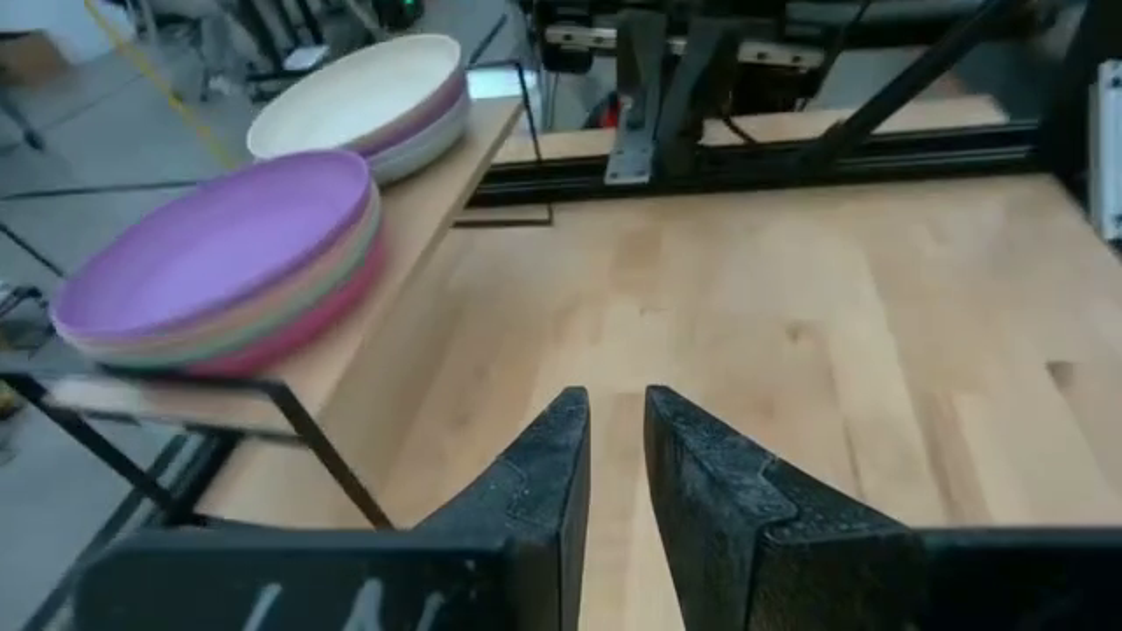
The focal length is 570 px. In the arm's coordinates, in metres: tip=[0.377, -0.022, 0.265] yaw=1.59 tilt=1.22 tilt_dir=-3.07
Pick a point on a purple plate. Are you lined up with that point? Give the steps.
Purple plate: at (220, 242)
Going straight down, the gripper lands: below the picture
Gap right in the picture ≈ -0.254 m
Gap up in the picture ≈ 0.247 m
Picture right, in the arm's axes = (cos(yaw), sin(yaw)) = (cos(1.59), sin(1.59)) = (-0.019, 1.000)
Picture up, in the arm's axes = (-sin(yaw), cos(yaw)) = (-1.000, -0.019)
Move = gap right × picture right + gap up × picture up = -0.254 × (-0.019, 1.000) + 0.247 × (-1.000, -0.019) = (-0.242, -0.259) m
Goal = tip + move = (0.377, -0.022) + (-0.242, -0.259) = (0.135, -0.281) m
Distance to move = √((-0.242)² + (-0.259)²) = 0.354 m
Lined up (within 0.02 m)? 0.354 ≥ 0.02, so no
